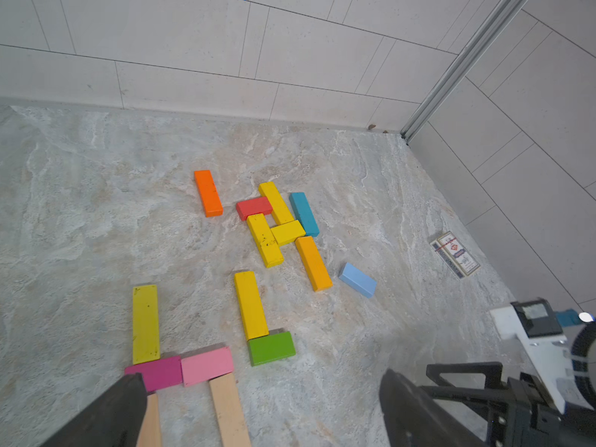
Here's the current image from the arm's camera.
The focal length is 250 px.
**The amber bar seen at 313,262: still ahead of the fingertips after they advance 20 cm in the direction they face? Write 1 for yes and 0 for no.**
1

**The yellow bar seen at 250,305: still ahead of the fingertips after they advance 32 cm in the direction they face? Write 1 for yes and 0 for no.**
0

**The teal bar seen at 303,212: still ahead of the fingertips after they advance 90 cm in the direction they face? Write 1 for yes and 0 for no.**
0

**The magenta block seen at 154,371: still ahead of the fingertips after they advance 25 cm in the direction they face? Write 1 for yes and 0 for no.**
0

**The olive-yellow bar seen at 146,322: still ahead of the fingertips after they advance 30 cm in the direction they face? Write 1 for yes and 0 for no.**
0

